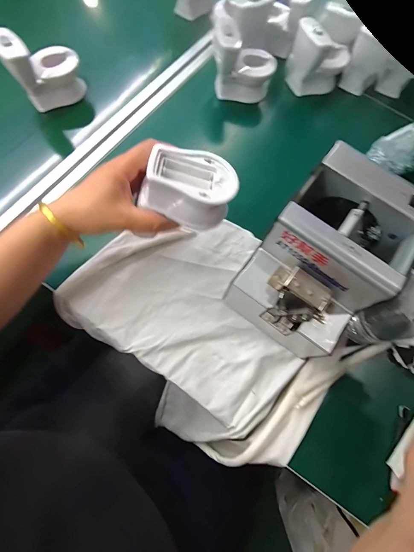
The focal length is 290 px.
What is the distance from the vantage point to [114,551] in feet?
0.63

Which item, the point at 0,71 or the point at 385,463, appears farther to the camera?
the point at 0,71

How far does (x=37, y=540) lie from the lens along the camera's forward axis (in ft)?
0.58

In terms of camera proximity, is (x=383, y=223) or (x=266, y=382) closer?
(x=383, y=223)

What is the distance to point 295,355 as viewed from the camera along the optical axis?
0.36 metres

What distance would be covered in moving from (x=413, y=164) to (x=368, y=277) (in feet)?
1.05

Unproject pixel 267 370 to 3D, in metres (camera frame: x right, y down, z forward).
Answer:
(0.075, 0.119, 0.358)

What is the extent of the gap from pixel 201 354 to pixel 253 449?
4.75 inches

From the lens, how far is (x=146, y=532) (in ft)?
0.70

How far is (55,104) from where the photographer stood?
47.2 centimetres

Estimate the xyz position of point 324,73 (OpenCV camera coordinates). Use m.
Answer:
(0.200, -0.344, 0.487)

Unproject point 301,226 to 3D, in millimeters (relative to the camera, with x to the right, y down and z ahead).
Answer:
(87, -46, 266)

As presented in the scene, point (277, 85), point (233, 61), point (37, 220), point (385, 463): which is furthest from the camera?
point (277, 85)

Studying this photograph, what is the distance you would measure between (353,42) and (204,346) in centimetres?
53.0

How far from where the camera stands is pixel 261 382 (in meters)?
0.35

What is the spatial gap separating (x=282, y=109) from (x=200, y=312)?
39.5 cm

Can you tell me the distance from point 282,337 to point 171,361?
0.467ft

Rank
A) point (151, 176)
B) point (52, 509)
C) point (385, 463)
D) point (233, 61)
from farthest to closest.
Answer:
1. point (233, 61)
2. point (385, 463)
3. point (151, 176)
4. point (52, 509)

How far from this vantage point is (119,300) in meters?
0.37

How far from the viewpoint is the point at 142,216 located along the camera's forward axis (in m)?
0.29

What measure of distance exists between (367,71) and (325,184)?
330mm

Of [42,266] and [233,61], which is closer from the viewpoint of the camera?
[42,266]

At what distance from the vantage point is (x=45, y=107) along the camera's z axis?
466 mm
